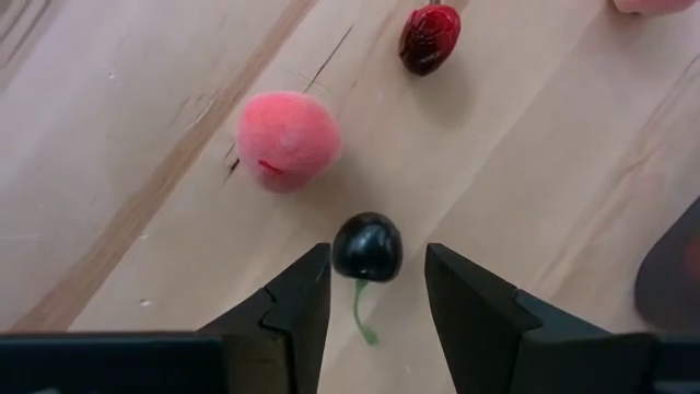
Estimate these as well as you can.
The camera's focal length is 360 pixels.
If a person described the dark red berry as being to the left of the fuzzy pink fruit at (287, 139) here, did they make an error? Yes
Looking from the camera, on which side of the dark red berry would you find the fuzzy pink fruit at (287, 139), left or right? Left
